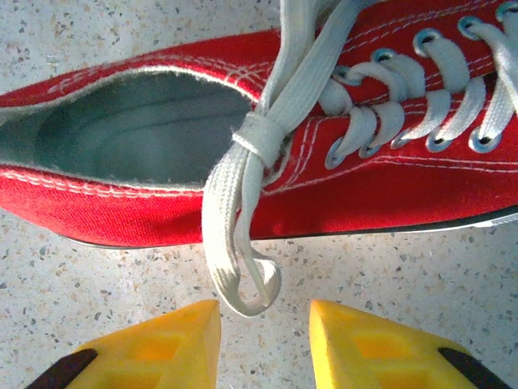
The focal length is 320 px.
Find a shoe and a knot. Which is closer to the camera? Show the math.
Shoe: at (389, 185), depth ≈ 10.9 cm
Knot: at (257, 134), depth ≈ 7.0 cm
Compare the depths: 7.0 < 10.9
Closer: knot
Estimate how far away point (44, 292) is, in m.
0.145
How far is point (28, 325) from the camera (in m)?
0.145
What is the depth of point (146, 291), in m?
0.144
